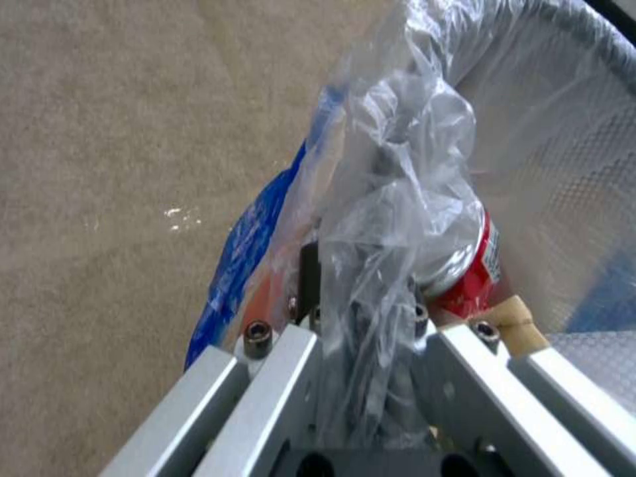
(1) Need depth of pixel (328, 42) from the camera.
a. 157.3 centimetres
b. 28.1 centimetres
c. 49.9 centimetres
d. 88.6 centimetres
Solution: d
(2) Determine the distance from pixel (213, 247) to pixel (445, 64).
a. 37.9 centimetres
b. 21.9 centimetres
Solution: a
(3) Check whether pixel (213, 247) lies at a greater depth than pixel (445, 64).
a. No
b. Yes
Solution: b
